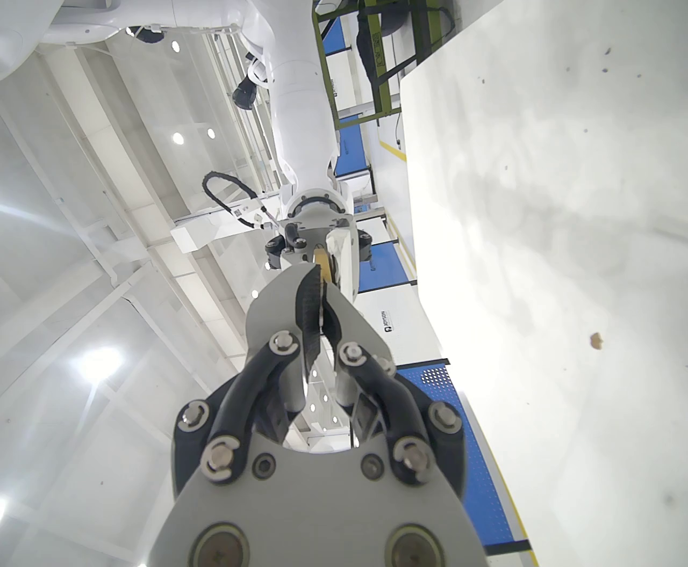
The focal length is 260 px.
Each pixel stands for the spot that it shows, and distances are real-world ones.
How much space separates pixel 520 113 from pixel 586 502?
0.348 meters

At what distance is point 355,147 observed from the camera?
5.894 metres

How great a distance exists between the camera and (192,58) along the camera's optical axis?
4.051 metres

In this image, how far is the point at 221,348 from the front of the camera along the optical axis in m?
4.263

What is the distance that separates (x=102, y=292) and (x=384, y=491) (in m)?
3.591

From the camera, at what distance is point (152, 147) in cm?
362.0

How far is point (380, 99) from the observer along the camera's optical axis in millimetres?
1474

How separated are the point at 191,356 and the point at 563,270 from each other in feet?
13.457

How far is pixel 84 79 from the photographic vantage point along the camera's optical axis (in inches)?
97.92

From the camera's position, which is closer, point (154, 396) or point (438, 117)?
point (438, 117)

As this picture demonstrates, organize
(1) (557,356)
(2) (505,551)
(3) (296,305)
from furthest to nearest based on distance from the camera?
(2) (505,551) > (1) (557,356) > (3) (296,305)

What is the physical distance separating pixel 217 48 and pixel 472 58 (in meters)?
5.717

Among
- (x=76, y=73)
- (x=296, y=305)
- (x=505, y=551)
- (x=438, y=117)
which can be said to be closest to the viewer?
(x=296, y=305)

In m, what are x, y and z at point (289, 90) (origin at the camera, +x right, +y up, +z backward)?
(-0.047, 0.258, -0.327)

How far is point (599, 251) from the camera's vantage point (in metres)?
0.162

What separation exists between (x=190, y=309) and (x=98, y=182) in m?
1.944

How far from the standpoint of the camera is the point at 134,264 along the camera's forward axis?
10.305ft

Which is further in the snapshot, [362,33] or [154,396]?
[154,396]

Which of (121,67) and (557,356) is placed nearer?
(557,356)

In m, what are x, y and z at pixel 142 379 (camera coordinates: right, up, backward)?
(-2.088, -1.056, -2.849)

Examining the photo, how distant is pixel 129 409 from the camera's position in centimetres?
265.3

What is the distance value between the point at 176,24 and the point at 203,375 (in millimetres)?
4075

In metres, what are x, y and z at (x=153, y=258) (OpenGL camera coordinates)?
(-2.323, 0.385, -3.405)
